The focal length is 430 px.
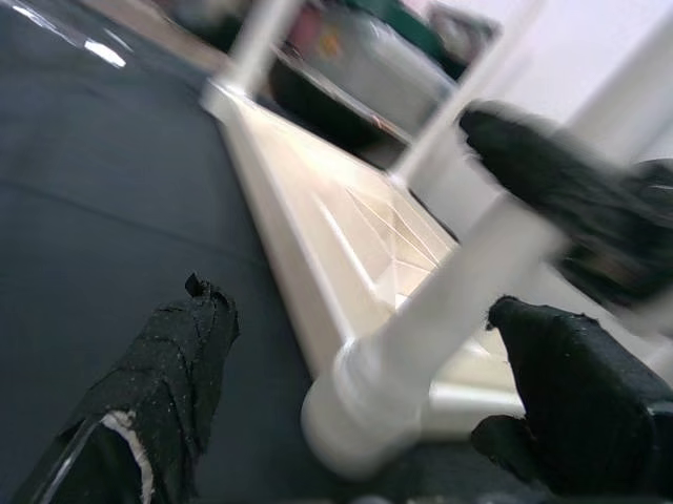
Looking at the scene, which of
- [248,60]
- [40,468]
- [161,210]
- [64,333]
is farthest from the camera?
[248,60]

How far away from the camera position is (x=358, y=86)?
83.9 centimetres

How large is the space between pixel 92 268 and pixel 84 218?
43mm

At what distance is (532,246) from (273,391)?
5.56 inches

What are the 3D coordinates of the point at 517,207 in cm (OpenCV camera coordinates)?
(7.8, -1.9, 18.8)

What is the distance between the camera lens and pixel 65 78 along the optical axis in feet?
1.239

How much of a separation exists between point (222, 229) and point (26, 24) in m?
0.319

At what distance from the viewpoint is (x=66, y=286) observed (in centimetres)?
19.9

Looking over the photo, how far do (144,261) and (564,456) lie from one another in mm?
228

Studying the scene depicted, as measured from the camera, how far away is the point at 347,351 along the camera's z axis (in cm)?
22.1

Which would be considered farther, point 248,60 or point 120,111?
point 248,60

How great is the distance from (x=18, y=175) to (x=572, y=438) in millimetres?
287

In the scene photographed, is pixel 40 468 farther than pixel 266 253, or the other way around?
pixel 266 253

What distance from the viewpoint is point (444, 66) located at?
0.915m

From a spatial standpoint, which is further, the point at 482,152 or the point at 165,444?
the point at 482,152

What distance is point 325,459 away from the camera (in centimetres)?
20.0

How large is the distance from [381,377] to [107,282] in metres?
0.144

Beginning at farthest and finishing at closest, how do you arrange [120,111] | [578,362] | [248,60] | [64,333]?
[248,60]
[120,111]
[64,333]
[578,362]

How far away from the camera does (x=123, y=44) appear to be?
0.563m

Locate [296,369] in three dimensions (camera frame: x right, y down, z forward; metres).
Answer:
(-0.025, 0.066, 0.239)

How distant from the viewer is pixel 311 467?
193 mm

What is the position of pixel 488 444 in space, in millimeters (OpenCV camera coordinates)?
(29, 38, 85)

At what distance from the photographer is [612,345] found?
0.076 m
